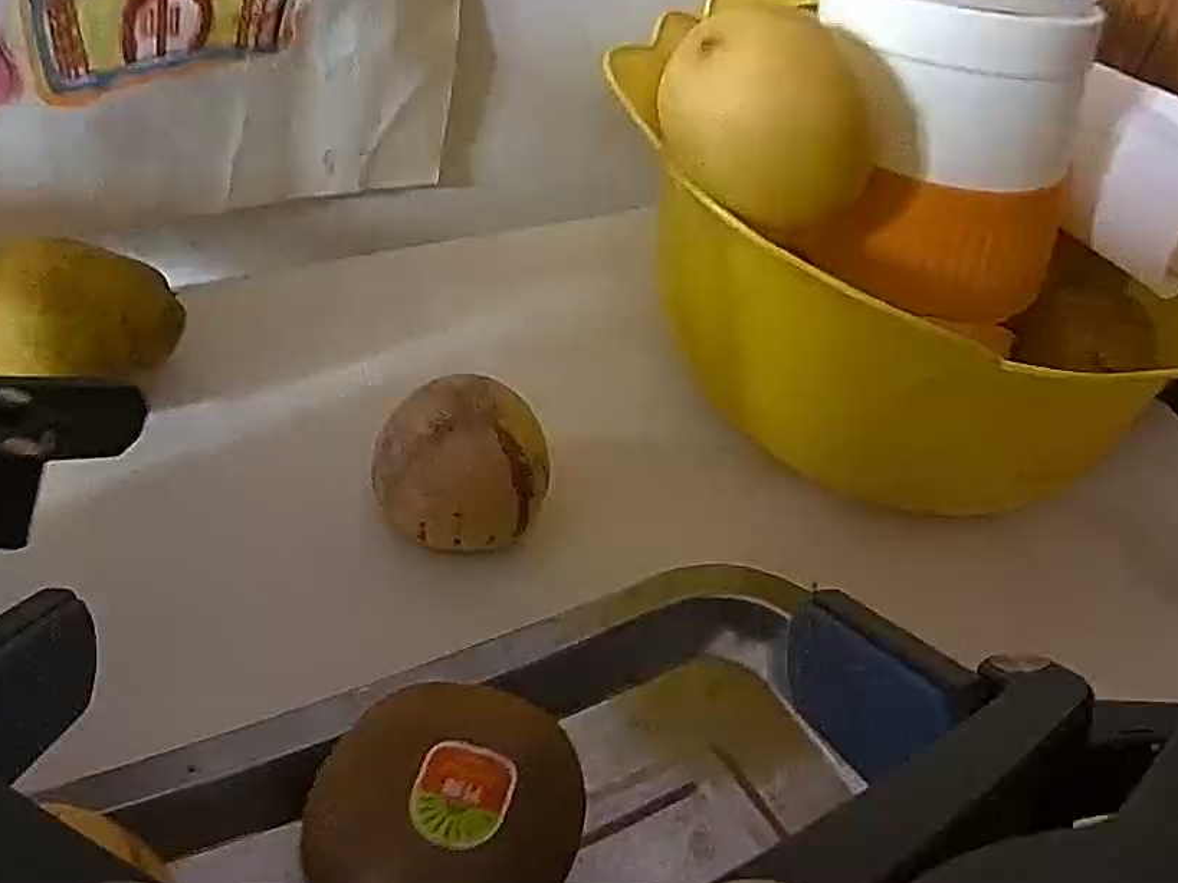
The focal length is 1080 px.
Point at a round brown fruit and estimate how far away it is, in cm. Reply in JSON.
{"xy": [465, 450], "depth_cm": 27.4}
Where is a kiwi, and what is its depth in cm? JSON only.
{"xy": [456, 787], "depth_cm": 18.9}
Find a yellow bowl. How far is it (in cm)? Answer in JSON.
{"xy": [879, 404], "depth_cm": 26.2}
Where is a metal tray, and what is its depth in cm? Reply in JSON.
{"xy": [663, 678], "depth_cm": 26.5}
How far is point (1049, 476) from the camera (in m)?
0.276
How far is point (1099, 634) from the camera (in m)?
0.274
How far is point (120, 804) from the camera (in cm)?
21.5
